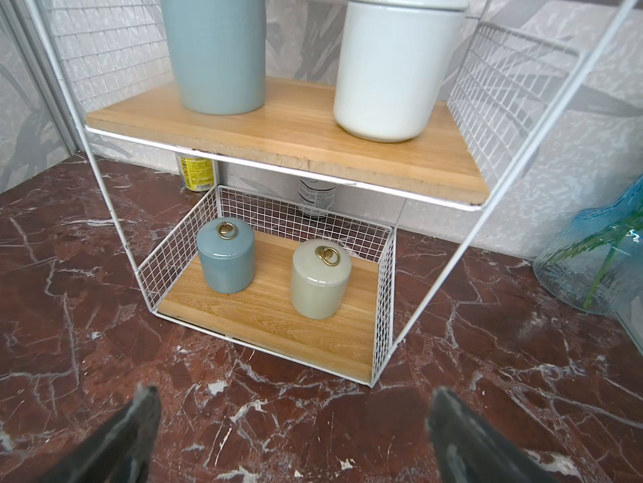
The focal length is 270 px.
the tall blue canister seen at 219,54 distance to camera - 20.2 cm
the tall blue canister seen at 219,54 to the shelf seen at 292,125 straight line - 7.3 cm
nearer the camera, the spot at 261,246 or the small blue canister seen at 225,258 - the small blue canister seen at 225,258
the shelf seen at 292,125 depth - 22.2 cm
